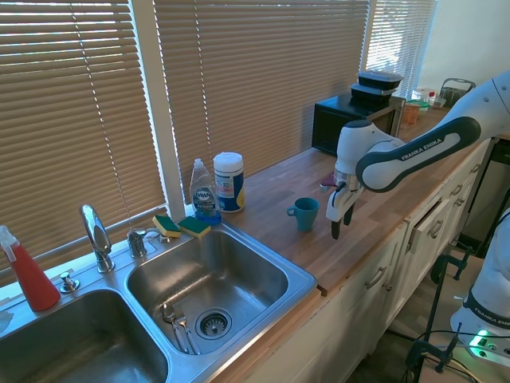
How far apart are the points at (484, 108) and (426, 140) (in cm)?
11.3
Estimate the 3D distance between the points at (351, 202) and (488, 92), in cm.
41.9
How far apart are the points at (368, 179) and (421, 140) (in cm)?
13.5
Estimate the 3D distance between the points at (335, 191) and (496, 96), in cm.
38.2
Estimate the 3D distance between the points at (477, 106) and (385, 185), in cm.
22.9
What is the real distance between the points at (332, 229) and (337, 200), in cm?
13.4
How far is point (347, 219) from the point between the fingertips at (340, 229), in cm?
4.3
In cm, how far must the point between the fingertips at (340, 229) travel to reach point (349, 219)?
4.5
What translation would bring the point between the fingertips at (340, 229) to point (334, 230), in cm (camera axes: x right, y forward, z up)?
-3.2, -5.1, 0.4
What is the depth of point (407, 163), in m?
0.69
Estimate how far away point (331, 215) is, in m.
0.87
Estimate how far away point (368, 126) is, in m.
0.79
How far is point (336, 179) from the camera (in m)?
0.89
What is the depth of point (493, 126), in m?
0.63
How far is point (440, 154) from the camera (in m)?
0.66
